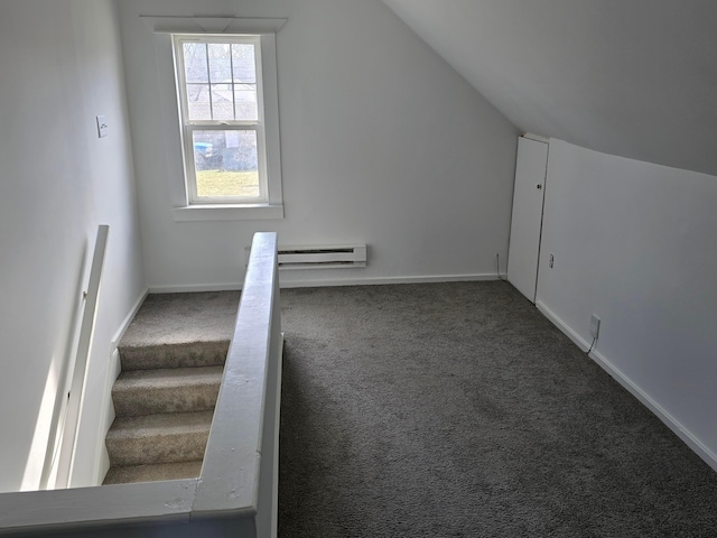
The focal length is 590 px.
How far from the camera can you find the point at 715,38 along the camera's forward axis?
1.32 m

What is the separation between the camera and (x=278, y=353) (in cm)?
297

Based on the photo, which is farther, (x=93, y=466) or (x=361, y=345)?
(x=361, y=345)

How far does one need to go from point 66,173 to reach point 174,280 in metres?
1.65

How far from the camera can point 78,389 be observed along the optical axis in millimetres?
2814

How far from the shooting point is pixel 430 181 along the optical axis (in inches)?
173

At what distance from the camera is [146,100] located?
13.2 ft

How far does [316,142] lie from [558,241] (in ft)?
5.95

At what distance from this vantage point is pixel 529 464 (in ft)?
7.98

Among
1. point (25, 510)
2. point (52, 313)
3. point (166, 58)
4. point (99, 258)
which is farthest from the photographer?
point (166, 58)

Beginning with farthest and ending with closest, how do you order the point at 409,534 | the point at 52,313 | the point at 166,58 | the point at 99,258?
the point at 166,58
the point at 99,258
the point at 52,313
the point at 409,534

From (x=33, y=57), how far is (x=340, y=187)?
2235mm

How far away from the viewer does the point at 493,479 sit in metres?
2.35

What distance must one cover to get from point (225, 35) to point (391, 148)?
4.51ft

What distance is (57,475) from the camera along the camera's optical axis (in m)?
2.62

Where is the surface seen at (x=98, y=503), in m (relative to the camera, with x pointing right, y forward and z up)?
(-0.49, 1.11, -0.44)

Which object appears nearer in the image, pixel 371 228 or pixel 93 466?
pixel 93 466

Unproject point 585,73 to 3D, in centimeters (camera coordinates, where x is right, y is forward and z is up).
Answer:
(84, 216, 72)

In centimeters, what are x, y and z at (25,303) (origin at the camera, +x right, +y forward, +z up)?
(-133, 234, -14)

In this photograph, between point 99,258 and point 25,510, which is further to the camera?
point 99,258

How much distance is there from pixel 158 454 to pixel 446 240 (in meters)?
2.54

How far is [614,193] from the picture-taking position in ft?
10.1

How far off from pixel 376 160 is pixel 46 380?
265 cm
